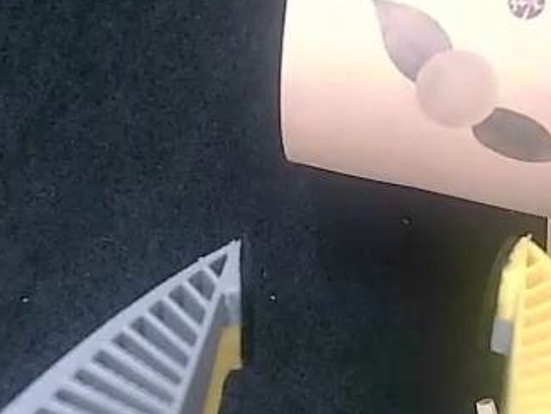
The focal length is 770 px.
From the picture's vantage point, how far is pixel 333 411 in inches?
7.01

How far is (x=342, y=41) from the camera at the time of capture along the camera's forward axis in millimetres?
121

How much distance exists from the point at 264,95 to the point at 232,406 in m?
0.072

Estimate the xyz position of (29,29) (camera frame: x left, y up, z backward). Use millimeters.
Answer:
(57, 41, -181)

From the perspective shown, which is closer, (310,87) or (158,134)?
(310,87)

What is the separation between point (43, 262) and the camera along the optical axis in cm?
18.1

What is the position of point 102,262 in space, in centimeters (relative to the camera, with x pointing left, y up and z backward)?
(3.9, -1.3, -18.0)

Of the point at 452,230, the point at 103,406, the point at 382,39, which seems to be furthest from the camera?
the point at 452,230

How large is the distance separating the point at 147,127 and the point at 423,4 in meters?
0.083

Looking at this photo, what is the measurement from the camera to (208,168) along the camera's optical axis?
0.588 feet

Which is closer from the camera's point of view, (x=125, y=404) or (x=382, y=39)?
(x=125, y=404)

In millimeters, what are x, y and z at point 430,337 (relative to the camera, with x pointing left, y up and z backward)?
(-36, -30, -177)

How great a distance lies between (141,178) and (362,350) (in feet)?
0.212

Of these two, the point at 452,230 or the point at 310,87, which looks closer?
the point at 310,87

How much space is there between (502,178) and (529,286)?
2.0 centimetres

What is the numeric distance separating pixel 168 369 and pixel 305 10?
0.059 m

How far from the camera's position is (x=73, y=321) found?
0.181 metres

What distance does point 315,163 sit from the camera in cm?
14.1

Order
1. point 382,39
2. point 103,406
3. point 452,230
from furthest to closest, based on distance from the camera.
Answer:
1. point 452,230
2. point 382,39
3. point 103,406

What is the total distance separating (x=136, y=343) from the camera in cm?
10.5

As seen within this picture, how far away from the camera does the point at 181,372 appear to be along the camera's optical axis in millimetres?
100

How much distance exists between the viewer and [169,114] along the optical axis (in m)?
0.180

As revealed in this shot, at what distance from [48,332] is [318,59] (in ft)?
0.320
